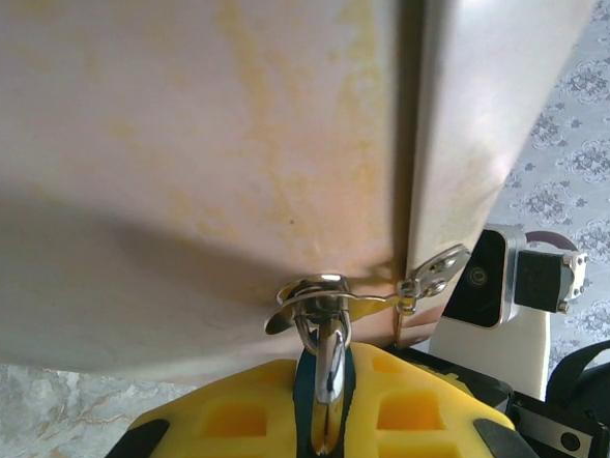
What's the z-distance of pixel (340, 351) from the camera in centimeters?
I'd say 7.0 cm.
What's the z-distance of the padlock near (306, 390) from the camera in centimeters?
I'd say 7.2 cm.
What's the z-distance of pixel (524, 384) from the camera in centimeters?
I'd say 15.4 cm.
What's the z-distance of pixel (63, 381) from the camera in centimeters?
I'd say 16.5 cm.
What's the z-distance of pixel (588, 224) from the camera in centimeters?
I'd say 56.2 cm.
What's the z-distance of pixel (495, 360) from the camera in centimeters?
I'd say 16.2 cm.
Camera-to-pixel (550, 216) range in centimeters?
57.7 cm from the camera.
